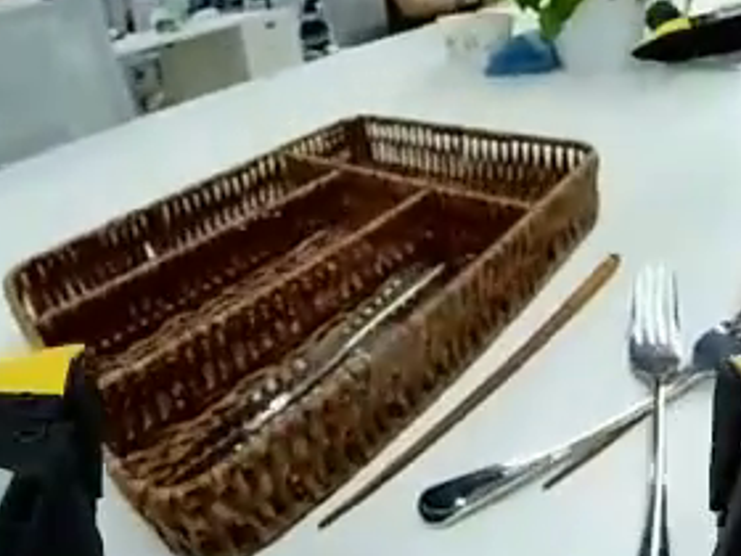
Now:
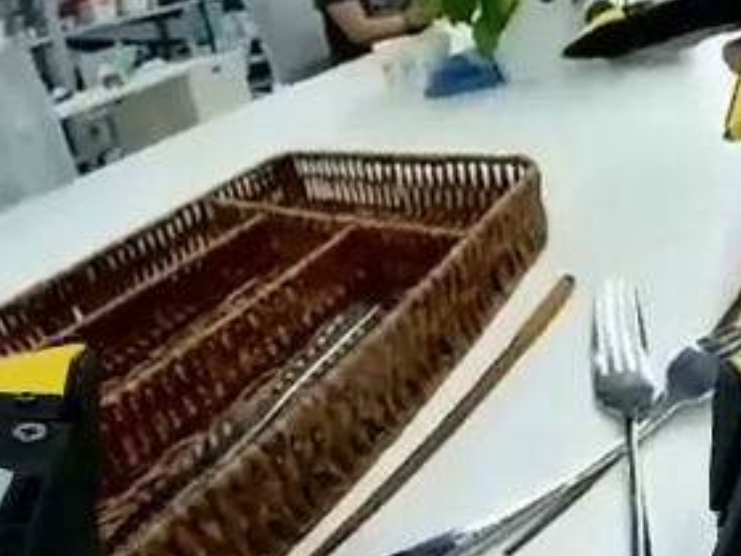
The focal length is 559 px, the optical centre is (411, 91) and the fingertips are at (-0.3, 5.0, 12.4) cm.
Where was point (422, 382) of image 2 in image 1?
[481, 333]
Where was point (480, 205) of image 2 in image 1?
[539, 182]
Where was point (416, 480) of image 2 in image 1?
[474, 415]
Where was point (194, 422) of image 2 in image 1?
[269, 355]
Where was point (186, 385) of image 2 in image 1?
[266, 320]
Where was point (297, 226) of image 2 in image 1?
[372, 185]
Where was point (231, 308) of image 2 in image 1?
[306, 255]
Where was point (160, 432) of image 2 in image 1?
[238, 362]
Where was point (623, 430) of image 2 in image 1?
[652, 390]
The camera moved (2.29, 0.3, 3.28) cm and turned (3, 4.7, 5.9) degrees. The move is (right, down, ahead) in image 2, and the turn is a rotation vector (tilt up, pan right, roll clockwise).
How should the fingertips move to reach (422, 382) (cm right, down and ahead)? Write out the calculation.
In image 1: (481, 333)
Lens distortion: too large to triangulate
Depth ~ 22.5 cm
Right of the camera ~ 0.5 cm
Down from the camera ~ 12.9 cm
From the fingertips = (right, down, depth) - fingertips = (0.5, 12.9, 22.5) - (-0.3, 5.0, 12.4) = (0.8, 7.9, 10.1) cm
Between the fingers? no
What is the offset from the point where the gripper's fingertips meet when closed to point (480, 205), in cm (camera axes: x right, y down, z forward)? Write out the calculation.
In image 1: (539, 182)
Lens distortion: too large to triangulate
Depth ~ 38.6 cm
Right of the camera = (x - centre x) * depth / focal length = (480 - 411) * 38.6 / 559 = 4.8 cm
Down from the camera = (y - centre y) * depth / focal length = (205 - 91) * 38.6 / 559 = 7.9 cm
From the fingertips = (right, down, depth) - fingertips = (4.8, 7.9, 38.6) - (-0.3, 5.0, 12.4) = (5.1, 2.9, 26.2) cm
Between the fingers? no
